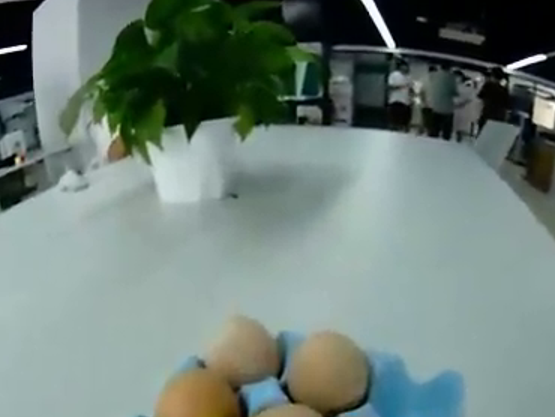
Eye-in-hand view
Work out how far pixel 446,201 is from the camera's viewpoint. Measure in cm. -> About 50.3 cm.
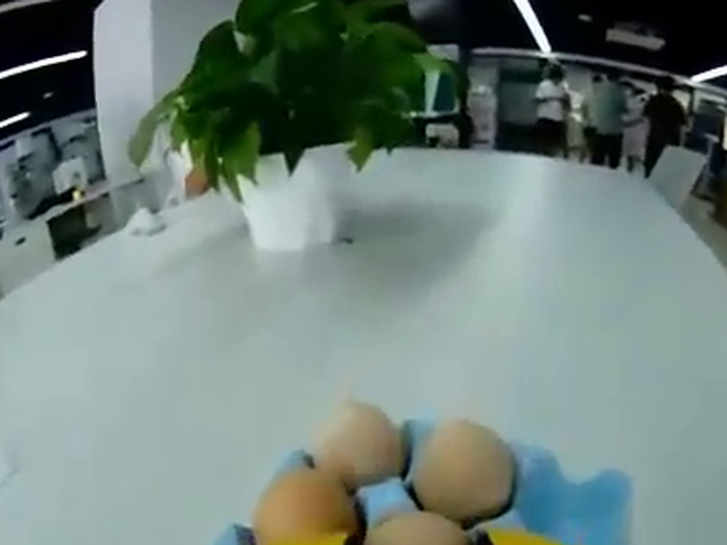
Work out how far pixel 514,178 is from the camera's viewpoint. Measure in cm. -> About 92.1 cm.
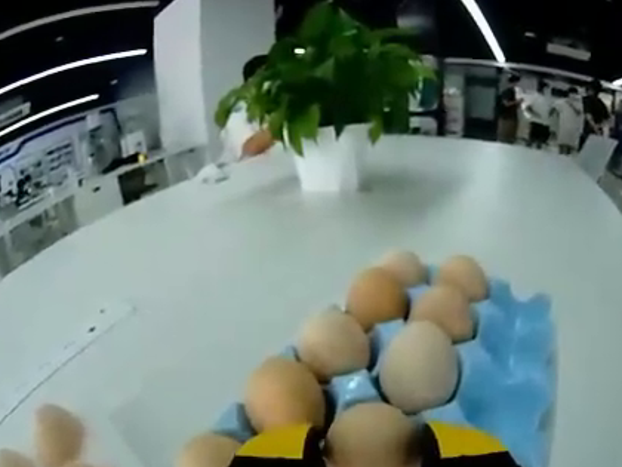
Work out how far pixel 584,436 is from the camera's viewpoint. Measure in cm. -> About 10.2 cm.
